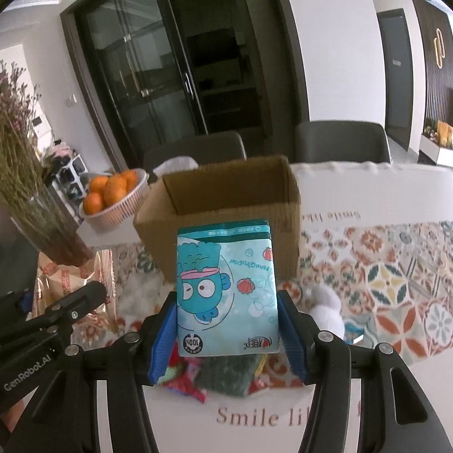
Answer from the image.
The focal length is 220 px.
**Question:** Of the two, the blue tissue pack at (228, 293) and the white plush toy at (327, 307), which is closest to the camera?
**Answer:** The blue tissue pack sits closer.

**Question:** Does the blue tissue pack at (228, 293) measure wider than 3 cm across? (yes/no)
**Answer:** Yes

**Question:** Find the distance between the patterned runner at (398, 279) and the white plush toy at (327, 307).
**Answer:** ~17.4 cm

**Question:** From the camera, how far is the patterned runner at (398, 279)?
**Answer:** Its depth is about 28.5 cm.

